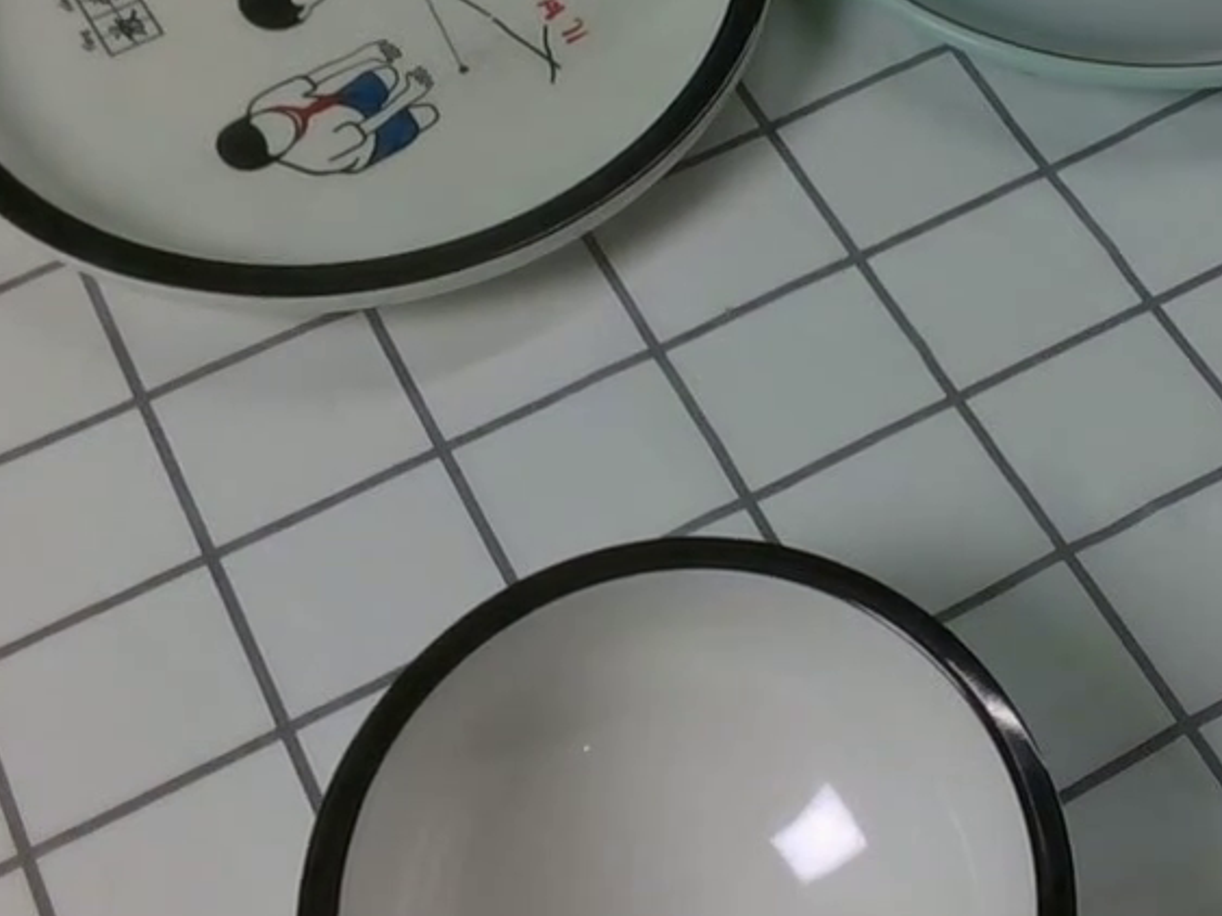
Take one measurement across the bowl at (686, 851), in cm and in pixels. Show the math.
Real span ≈ 11.3 cm
Opposite edges: (317, 813), (1060, 813)
Span in the image = 1060 - 317 = 743 px
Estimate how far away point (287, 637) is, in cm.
36.9
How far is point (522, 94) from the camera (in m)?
0.430
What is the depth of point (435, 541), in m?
0.379
